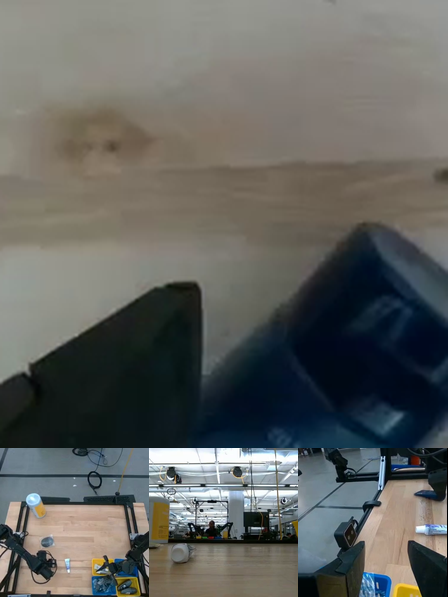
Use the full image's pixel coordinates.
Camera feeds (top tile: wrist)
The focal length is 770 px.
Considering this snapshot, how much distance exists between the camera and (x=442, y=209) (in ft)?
0.412

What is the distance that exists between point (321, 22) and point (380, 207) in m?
0.032

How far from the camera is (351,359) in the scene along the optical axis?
4.04 inches

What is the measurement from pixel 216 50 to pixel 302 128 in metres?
0.019

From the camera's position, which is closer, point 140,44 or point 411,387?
point 411,387

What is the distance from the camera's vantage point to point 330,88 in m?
0.124

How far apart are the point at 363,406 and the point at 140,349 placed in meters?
0.036

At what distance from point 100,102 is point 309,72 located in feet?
0.113

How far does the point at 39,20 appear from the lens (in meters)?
0.126

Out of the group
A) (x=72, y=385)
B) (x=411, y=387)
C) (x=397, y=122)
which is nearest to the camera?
(x=72, y=385)

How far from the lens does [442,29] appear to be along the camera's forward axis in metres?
0.120

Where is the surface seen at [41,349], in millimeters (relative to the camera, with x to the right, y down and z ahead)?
(-30, 21, 136)

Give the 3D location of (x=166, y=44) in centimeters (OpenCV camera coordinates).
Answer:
(-0.9, -2.9, 12.5)

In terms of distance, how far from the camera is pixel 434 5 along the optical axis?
0.392ft

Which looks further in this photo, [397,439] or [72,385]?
[397,439]

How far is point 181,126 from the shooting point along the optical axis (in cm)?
12.7

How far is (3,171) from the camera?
13.1cm
